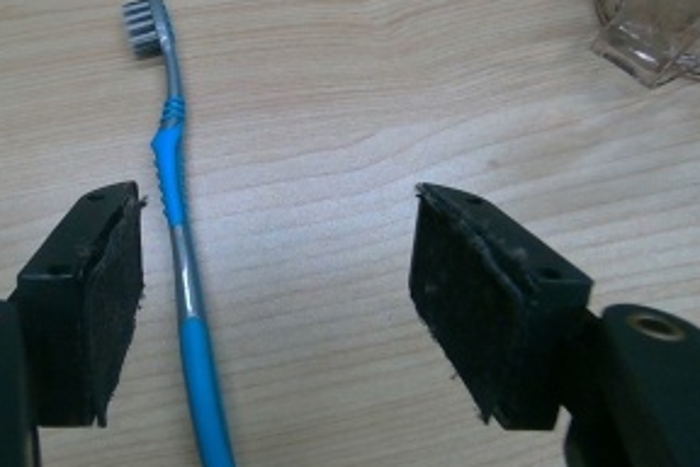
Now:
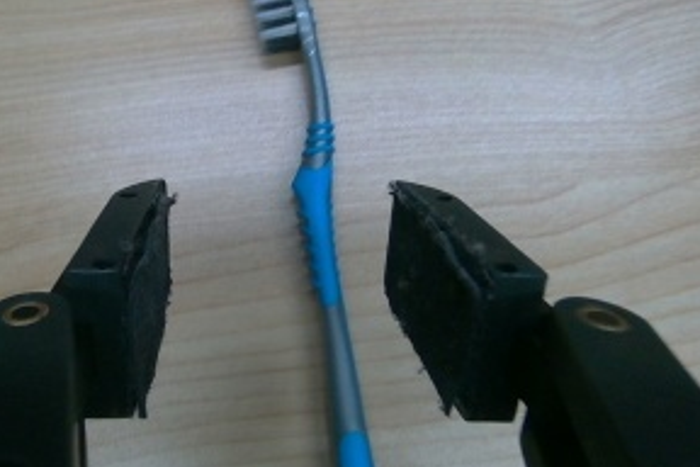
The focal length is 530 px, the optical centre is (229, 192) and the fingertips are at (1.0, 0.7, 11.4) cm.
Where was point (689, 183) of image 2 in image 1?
[457, 125]
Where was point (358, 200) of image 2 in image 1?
[208, 157]
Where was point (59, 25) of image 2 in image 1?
out of view
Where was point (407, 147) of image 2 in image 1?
[247, 117]
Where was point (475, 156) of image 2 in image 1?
[298, 119]
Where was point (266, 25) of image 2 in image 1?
[133, 34]
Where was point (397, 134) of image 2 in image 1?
[239, 108]
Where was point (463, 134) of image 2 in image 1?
[290, 103]
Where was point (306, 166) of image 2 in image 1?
[161, 129]
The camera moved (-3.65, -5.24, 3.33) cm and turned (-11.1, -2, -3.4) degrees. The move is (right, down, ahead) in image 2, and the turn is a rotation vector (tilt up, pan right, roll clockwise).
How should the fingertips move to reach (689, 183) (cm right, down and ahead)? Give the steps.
Match in image 1: (457, 125)
Lens distortion: small
Corrected for the turn = (457, 125) rotated by (11.1, 2, 3.4) degrees = (497, 30)
Parallax in x = 497 - 689 = -192 px
Pixels from centre = 497 - 229 = 268 px
Depth = (focal length × move right - pixels from centre × move ahead) / parallax = (530 × (-3.65) - 268 × 3.33) / (-192) = (-1934.5 - 892.44) / (-192) = -2826.94 / (-192) = 14.7 cm
Right of the camera ≈ 12.9 cm
Down from the camera ≈ -0.3 cm
Offset = (right, down, depth) - fingertips = (12.9, -0.3, 14.7) - (1.0, 0.7, 11.4) = (11.9, -1.0, 3.3) cm
Is that point where the fingertips would close? no
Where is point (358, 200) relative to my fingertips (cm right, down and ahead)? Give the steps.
Match in image 1: (208, 157)
Lens distortion: small
Corrected for the turn = (208, 157) rotated by (11.1, 2, 3.4) degrees = (231, 51)
Parallax in y = 51 - 200 = -149 px
Pixels from centre = 51 - 192 = -141 px
Depth = (focal length × move down - pixels from centre × move ahead) / parallax = (530 × (-5.24) - (-141) × 3.33) / (-149) = (-2777.2 - (-469.53)) / (-149) = -2307.67 / (-149) = 15.5 cm
Right of the camera = (x - centre x) × depth / focal length = (358 - 229) × 15.5 / 530 = 3.8 cm
Down from the camera = (y - centre y) × depth / focal length = (200 - 192) × 15.5 / 530 = 0.2 cm
Offset = (right, down, depth) - fingertips = (3.8, 0.2, 15.5) - (1.0, 0.7, 11.4) = (2.8, -0.5, 4.1) cm
Is that point where the fingertips would close? no
